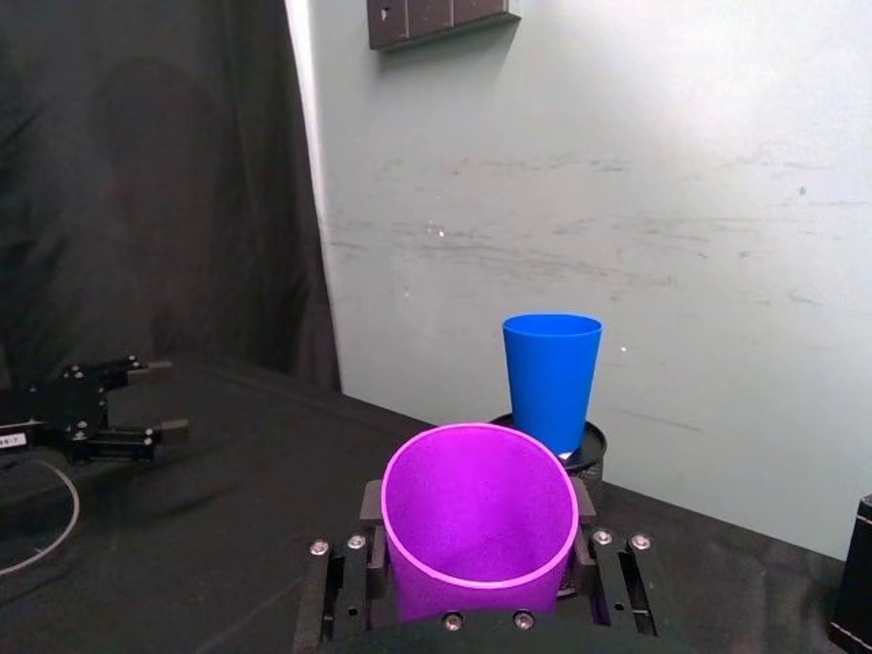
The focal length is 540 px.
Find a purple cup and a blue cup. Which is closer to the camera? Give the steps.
Purple cup: at (480, 507), depth ≈ 16.9 cm
Blue cup: at (552, 348), depth ≈ 31.8 cm
Depths: 16.9 < 31.8
Closer to the camera: purple cup
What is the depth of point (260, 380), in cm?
76.1
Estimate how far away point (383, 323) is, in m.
1.047
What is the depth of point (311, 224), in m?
1.076
